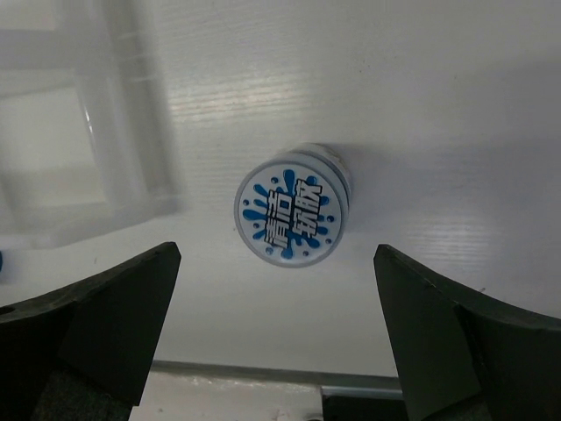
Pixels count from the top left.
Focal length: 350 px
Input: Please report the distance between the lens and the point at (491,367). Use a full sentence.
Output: From the viewpoint of this photo, the point at (491,367) is 63 mm away.
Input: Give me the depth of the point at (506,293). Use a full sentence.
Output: The camera is separated from the point at (506,293) by 245 mm.
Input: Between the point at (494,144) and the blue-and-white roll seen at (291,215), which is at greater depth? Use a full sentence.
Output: In this photo, of the point at (494,144) and the blue-and-white roll seen at (291,215), the more distant one is the point at (494,144).
